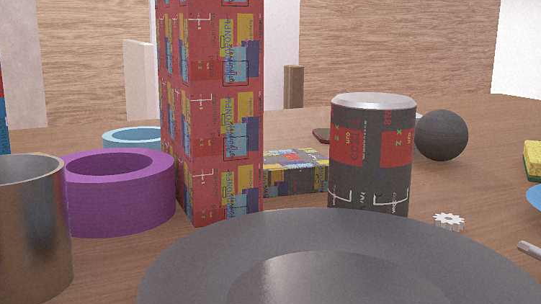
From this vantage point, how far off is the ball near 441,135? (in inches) about 24.2 inches
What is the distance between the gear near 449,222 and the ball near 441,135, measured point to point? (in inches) about 8.0 inches
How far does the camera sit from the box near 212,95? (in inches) about 16.3 inches
